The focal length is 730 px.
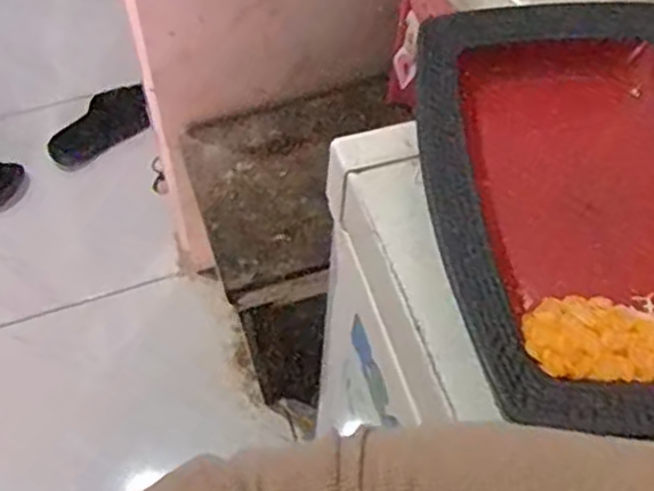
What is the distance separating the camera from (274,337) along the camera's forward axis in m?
0.996

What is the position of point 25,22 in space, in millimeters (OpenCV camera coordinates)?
(-783, -580, 1805)

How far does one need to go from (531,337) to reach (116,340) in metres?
1.078

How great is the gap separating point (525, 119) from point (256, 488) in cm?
25.5

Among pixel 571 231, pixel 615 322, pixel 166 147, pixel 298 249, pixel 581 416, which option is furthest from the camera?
pixel 166 147

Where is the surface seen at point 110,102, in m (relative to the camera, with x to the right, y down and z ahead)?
(-0.440, -0.291, 1.430)

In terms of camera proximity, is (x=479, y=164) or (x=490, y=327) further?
(x=479, y=164)

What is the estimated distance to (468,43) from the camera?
0.411m

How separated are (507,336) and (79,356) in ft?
3.646

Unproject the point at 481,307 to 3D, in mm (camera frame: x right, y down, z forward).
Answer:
(70, 28, 343)

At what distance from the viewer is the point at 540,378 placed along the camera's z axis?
1.066 ft

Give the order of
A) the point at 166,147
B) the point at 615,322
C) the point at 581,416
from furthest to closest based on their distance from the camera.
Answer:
the point at 166,147, the point at 615,322, the point at 581,416

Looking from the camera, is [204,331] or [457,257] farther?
[204,331]

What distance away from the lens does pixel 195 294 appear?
4.274 feet

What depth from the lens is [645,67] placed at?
1.382 ft

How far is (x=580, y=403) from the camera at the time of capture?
1.041 feet

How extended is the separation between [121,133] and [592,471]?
4.279 feet

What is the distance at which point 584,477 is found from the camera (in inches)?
10.55

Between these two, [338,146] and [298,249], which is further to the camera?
[298,249]

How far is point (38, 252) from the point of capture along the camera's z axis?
1.351 metres

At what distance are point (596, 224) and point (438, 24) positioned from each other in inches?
5.49

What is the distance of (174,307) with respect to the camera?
51.30 inches

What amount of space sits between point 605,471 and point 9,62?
73.74 inches
